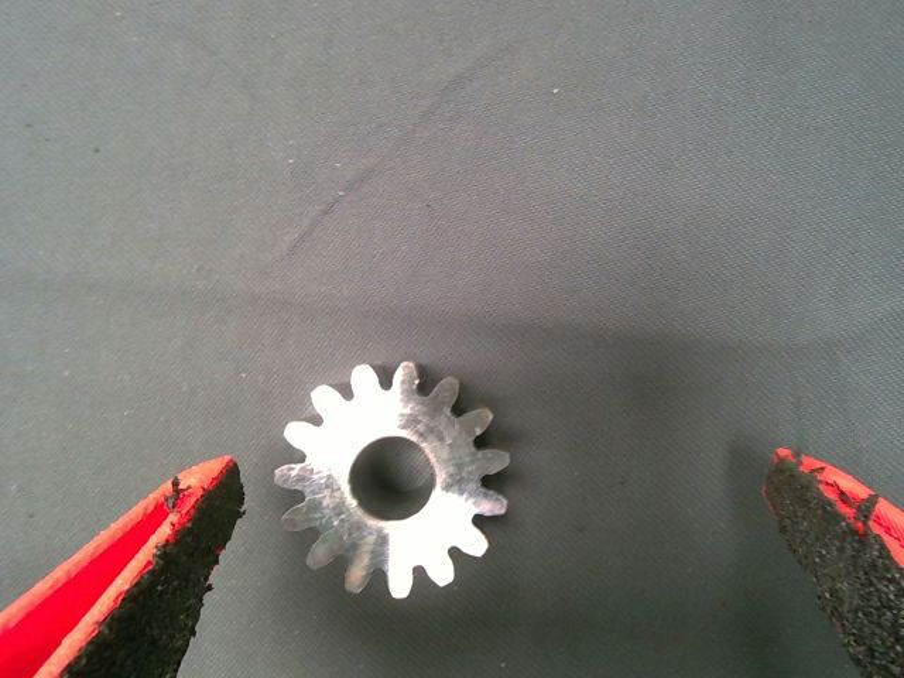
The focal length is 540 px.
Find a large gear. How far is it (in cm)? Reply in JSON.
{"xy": [393, 547], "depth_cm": 9.7}
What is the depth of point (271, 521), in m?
0.118
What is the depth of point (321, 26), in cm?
12.4
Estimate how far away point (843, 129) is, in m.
0.125
